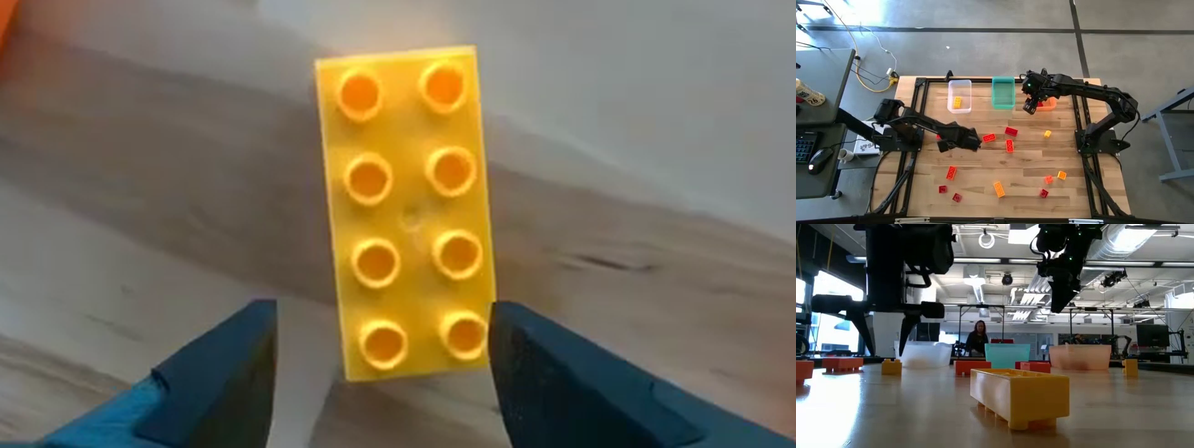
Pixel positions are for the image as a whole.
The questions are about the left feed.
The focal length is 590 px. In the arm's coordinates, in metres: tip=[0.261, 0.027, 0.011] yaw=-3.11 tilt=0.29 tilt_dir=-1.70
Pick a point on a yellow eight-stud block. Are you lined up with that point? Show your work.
Yellow eight-stud block: pixel (407, 212)
Spot straight below the gripper: (388, 322)
Gap right in the picture: about 0.004 m
Gap up in the picture: about 0.022 m
Picture right, in the arm's axes = (cos(yaw), sin(yaw)) = (cos(-3.11), sin(-3.11)) = (-1.000, -0.032)
Picture up, in the arm's axes = (-sin(yaw), cos(yaw)) = (0.032, -1.000)
Move = gap right * picture right + gap up * picture up = 0.004 * (-1.000, -0.032) + 0.022 * (0.032, -1.000) = (-0.003, -0.022) m
New position = tip + move = (0.261, 0.027) + (-0.003, -0.022) = (0.258, 0.005) m
Length of the move = sqrt((-0.003)^2 + (-0.022)^2) = 0.022 m
Lined up (within 0.02 m)? 0.022 >= 0.02, so no
